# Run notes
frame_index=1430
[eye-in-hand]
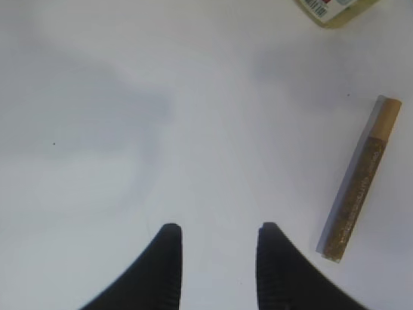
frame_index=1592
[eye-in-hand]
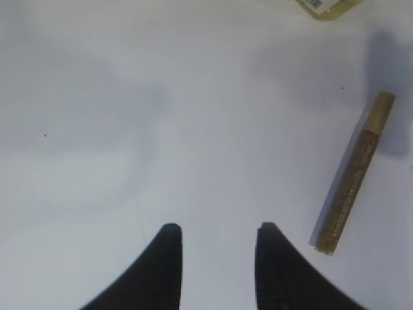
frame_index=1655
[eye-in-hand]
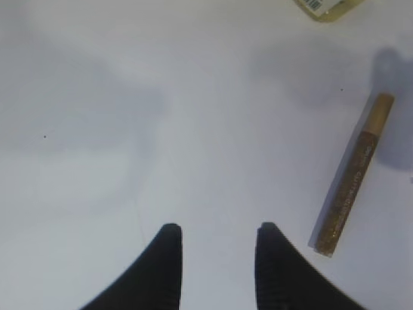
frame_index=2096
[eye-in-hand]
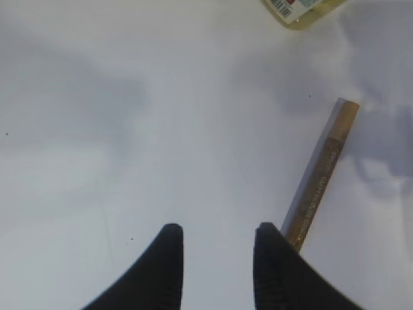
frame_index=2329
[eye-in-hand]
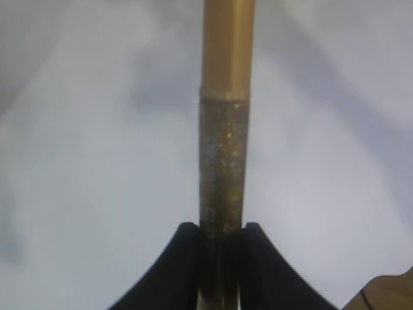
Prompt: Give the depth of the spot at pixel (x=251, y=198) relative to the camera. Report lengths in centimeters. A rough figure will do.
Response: The camera is 37 cm from the spot at pixel (x=251, y=198).

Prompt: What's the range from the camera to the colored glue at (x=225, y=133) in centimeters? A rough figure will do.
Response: The depth is 10 cm.

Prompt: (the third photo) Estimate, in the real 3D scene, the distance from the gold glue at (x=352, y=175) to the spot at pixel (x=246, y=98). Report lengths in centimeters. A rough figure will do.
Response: About 10 cm.

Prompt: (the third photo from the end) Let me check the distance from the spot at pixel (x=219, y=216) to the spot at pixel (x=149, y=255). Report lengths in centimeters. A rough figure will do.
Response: Around 19 cm, point to point.

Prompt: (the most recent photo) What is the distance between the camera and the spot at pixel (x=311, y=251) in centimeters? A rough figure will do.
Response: Depth: 38 cm.

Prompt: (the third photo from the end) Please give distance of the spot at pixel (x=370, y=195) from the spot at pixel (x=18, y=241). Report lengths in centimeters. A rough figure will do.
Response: 26 cm or so.

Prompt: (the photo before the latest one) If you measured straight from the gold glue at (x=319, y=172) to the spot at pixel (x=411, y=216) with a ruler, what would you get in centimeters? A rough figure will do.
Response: About 9 cm, straight-line.

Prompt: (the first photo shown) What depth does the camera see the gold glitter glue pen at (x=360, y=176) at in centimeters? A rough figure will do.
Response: Around 28 cm.

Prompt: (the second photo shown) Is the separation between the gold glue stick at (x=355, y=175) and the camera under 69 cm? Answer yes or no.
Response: Yes

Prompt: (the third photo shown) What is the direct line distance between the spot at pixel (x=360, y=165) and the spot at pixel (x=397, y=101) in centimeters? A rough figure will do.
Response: About 6 cm.

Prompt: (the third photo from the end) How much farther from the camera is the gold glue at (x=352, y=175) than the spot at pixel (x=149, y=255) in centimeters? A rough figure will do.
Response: About 18 cm.

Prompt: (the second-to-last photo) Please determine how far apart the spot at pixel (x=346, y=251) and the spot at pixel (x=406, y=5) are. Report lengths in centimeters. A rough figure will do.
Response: 20 cm or so.

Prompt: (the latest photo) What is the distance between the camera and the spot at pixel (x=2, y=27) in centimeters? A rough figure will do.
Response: 31 cm.

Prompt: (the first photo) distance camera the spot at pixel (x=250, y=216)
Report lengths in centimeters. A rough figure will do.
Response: 28 cm, roughly.

